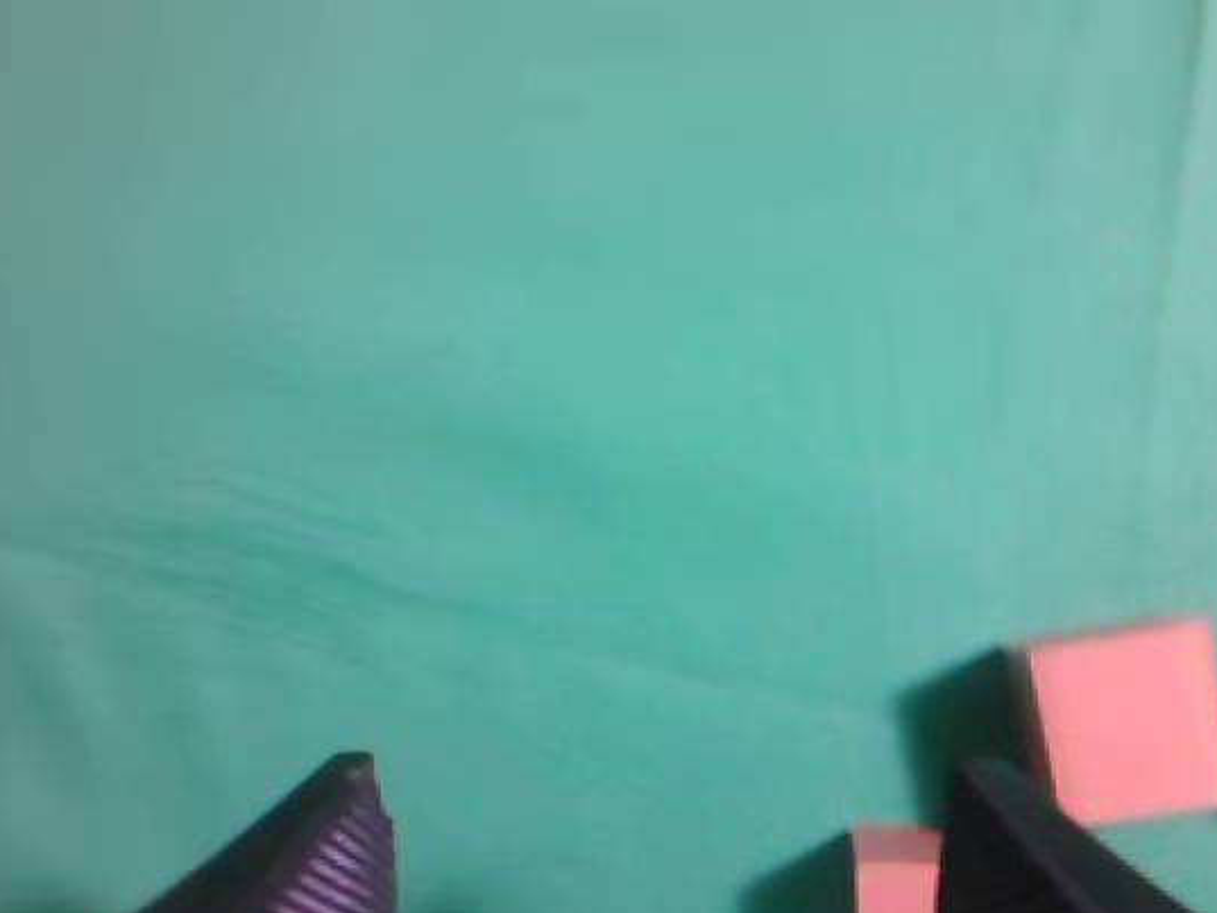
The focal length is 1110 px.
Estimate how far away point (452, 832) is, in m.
0.245
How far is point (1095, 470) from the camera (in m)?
0.227
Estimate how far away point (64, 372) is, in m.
0.266
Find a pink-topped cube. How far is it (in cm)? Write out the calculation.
Pixel: (1129, 730)
Edges: (1108, 630), (1144, 817)
Span in the image = √((1144 - 1108)² + (817 - 630)²) = 190 px
Actual span ≈ 3.3 cm
Depth = focal length × actual span / span in the image = 1110 × 3.3 / 190 = 19.3 cm
